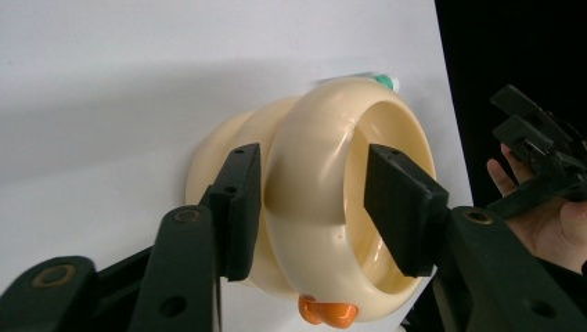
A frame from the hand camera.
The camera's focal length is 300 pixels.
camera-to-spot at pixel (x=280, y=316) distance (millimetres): 203
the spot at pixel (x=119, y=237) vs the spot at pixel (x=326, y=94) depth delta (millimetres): 37
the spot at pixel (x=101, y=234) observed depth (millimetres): 134
